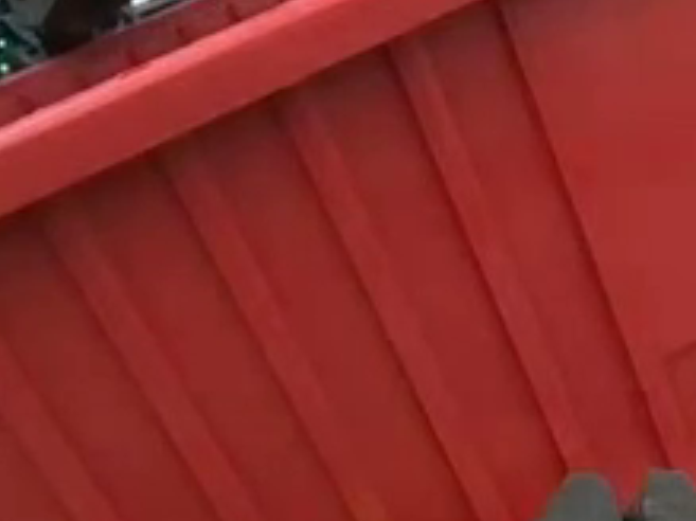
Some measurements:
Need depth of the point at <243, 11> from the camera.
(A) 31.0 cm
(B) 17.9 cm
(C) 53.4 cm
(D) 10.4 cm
C
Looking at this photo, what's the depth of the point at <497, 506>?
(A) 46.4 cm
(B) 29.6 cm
B
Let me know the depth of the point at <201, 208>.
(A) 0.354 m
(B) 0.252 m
B
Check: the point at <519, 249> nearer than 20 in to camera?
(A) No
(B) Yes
B
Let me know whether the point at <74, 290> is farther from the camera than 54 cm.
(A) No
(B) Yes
A
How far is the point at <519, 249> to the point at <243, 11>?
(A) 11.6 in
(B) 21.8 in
A
